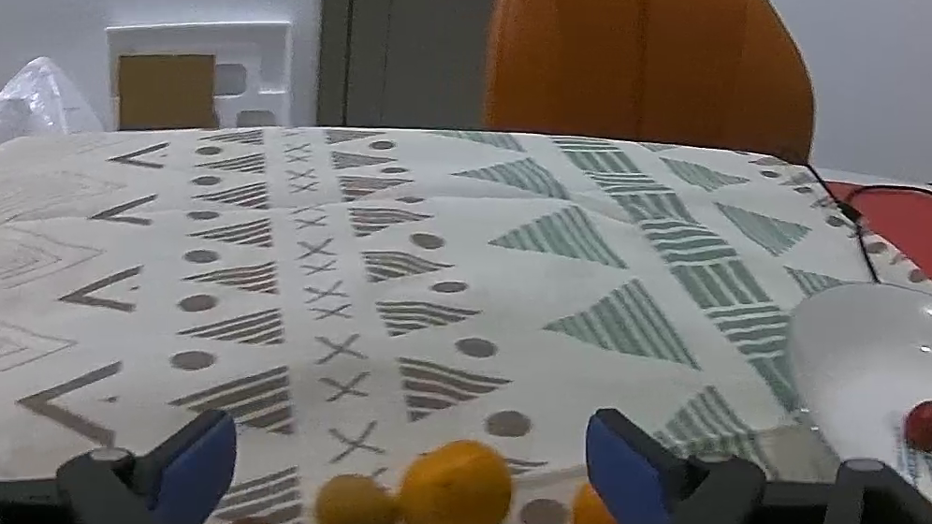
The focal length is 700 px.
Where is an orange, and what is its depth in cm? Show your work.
Location: (455, 498)
Edge pixels: (400, 509), (511, 480)
Apparent size = sqrt((511 - 400)^2 + (509 - 480)^2) = 115 px
Physical size ≈ 3.7 cm
Depth = focal length * physical size / apparent size = 700 * 3.7 / 115 = 22.5 cm
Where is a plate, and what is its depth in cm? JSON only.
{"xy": [870, 350], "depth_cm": 30.9}
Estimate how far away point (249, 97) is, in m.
1.658
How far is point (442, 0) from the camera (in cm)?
163.9
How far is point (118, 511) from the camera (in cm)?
7.9
